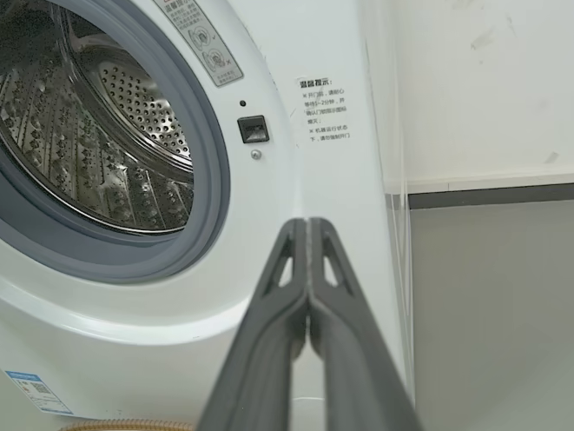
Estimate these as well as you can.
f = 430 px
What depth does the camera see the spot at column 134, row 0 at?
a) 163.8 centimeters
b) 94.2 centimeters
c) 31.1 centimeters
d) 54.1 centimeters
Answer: c
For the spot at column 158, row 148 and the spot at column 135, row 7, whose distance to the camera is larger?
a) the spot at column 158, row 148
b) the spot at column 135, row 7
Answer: a
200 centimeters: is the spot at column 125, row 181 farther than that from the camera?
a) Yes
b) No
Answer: b
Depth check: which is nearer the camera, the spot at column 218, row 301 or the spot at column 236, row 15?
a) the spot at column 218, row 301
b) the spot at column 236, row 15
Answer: b
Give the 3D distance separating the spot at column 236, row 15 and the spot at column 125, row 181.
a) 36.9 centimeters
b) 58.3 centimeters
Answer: b
